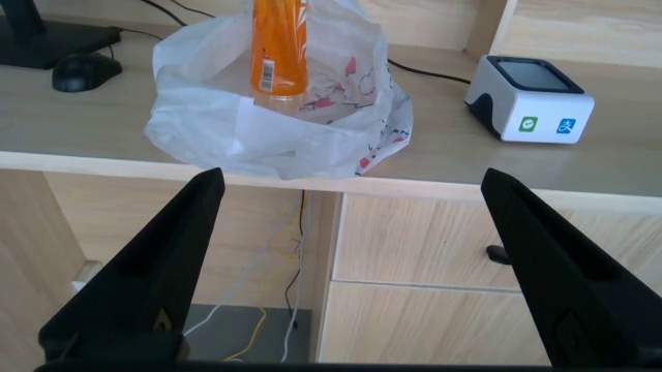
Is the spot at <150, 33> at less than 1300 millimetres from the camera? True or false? true
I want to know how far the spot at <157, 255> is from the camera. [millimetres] roughly 86 millimetres
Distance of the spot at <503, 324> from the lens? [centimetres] roughly 44 centimetres
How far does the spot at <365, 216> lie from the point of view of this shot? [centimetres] roughly 34 centimetres
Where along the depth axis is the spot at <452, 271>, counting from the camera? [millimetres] roughly 388 millimetres
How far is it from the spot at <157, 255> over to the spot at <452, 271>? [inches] roughly 14 inches
